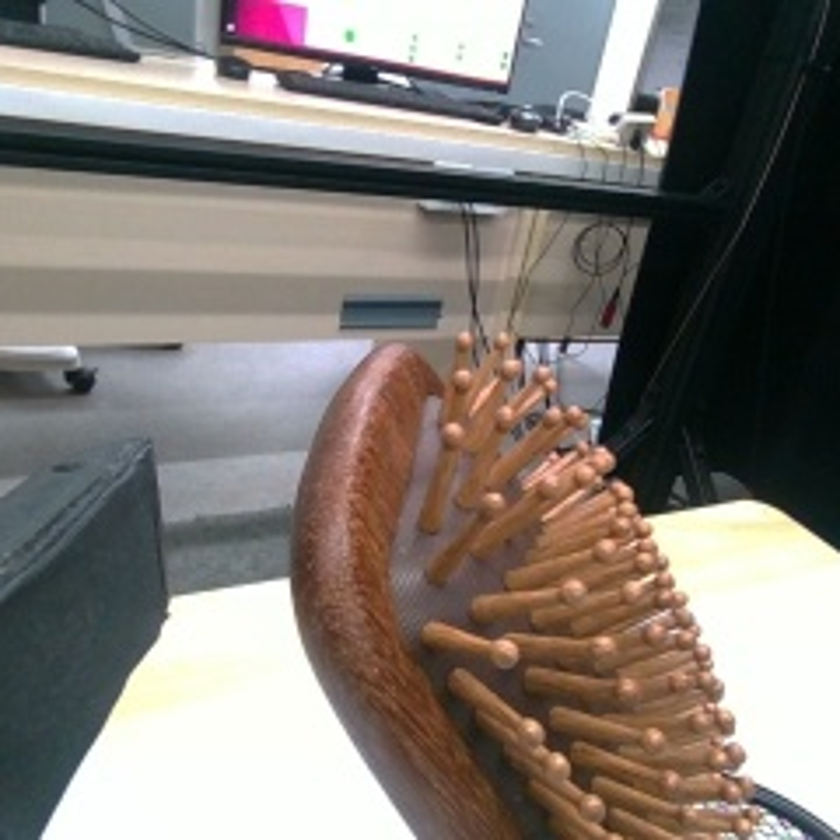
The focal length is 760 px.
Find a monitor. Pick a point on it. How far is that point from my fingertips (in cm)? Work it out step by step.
Where the fingertips would meet: pixel (500, 469), depth: about 11.4 cm
Monitor: pixel (425, 40), depth: about 154.7 cm
Ahead = object depth - fingertip depth = 154.7 - 11.4 = 143.3 cm
Right of the fingertips: about -3.2 cm
Down from the fingertips: about -78.3 cm
Distance = sqrt(ahead^2 + right^2 + down^2) = sqrt(143.3^2 + (-3.2)^2 + (-78.3)^2) = 163.3 cm
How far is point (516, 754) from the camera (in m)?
0.078
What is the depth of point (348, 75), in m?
1.540
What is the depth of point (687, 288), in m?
1.357
